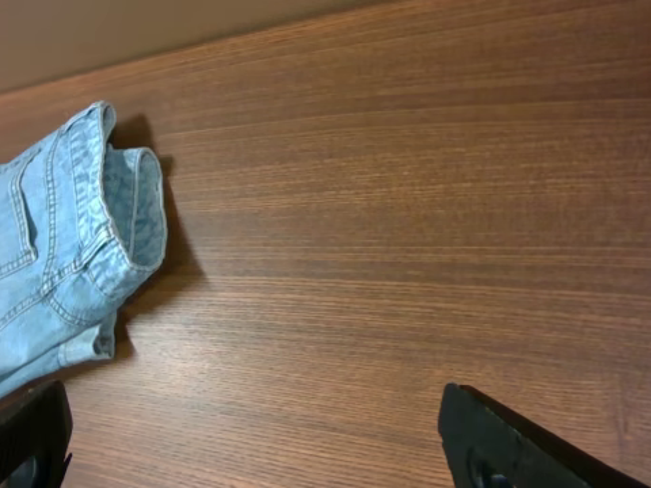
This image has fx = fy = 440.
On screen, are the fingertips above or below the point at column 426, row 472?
In the shot, the fingertips are above the point at column 426, row 472.
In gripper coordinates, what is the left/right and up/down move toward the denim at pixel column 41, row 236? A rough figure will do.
Shift 8 in to the left and 3 in down.
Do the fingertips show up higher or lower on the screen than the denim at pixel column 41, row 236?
In the image, the fingertips appear lower than the denim at pixel column 41, row 236.
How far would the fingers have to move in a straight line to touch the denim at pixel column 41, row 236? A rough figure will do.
The gap is 13 in.
